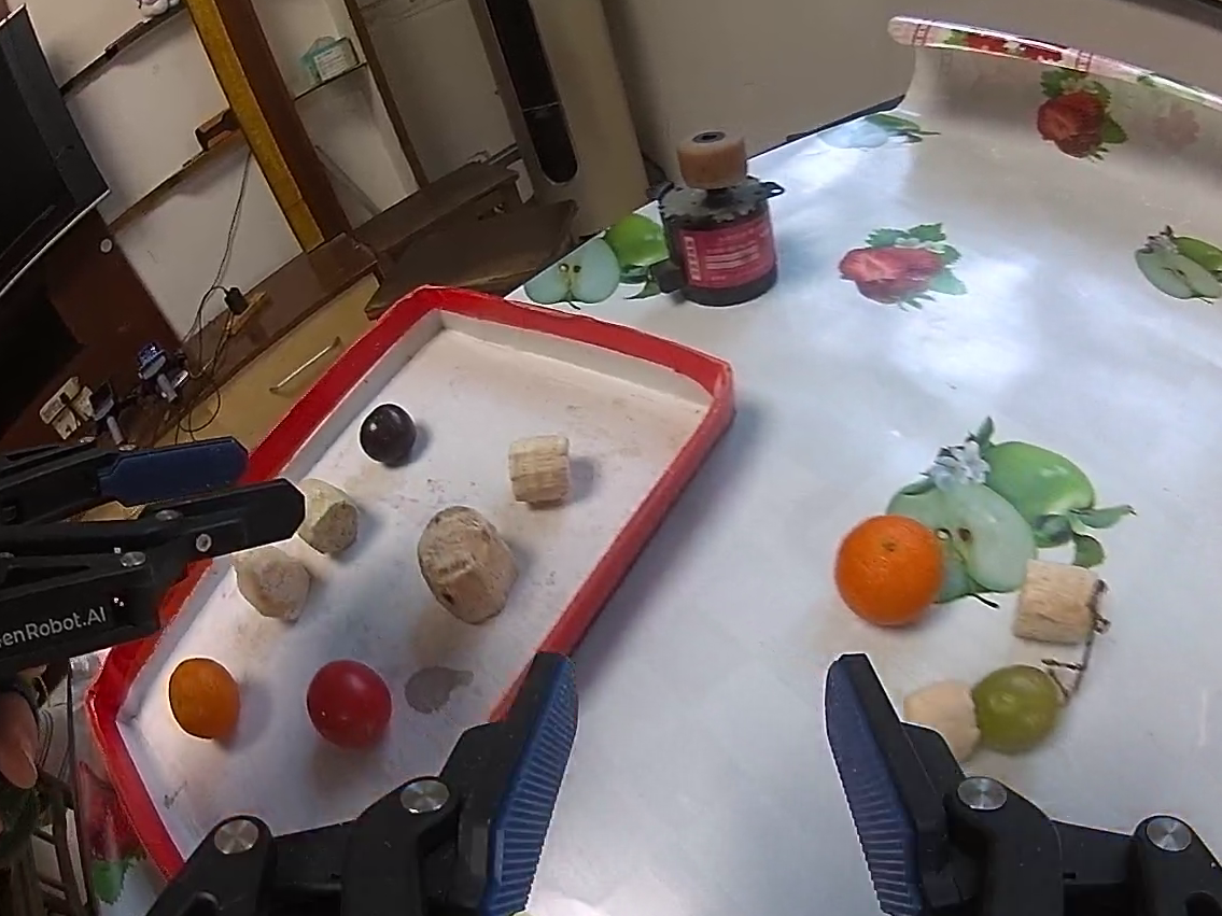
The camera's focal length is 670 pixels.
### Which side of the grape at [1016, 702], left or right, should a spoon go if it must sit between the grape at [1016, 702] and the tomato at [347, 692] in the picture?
left

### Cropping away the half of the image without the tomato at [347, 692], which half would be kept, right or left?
left

